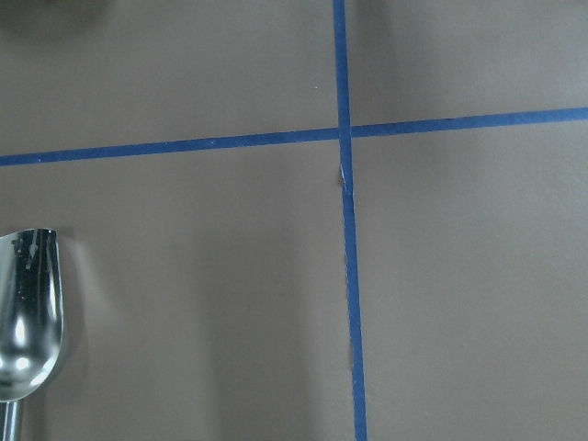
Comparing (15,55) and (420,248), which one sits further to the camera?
(15,55)

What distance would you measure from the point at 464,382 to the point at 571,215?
0.163 meters

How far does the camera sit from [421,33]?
1.184ft

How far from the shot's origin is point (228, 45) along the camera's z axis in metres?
0.380

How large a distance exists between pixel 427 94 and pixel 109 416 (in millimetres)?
406

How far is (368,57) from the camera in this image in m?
0.366

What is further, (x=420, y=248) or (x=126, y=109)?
(x=126, y=109)

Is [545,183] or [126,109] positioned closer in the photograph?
[545,183]

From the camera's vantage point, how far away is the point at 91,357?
0.395 m

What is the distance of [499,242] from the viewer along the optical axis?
35.2 cm

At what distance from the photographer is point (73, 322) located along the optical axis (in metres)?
0.398

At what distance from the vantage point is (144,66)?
1.277 feet

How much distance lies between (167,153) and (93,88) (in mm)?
95

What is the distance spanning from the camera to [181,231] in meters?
0.385

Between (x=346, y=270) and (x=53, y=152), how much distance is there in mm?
294

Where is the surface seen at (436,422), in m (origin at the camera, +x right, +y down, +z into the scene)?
(0.119, 0.171, 0.357)

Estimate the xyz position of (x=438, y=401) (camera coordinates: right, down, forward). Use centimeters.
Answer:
(12.1, 15.4, 35.7)

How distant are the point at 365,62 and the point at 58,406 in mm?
422

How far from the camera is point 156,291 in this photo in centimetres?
38.7

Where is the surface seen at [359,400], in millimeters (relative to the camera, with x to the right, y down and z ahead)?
(55, 155, 364)

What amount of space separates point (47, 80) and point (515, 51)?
420mm
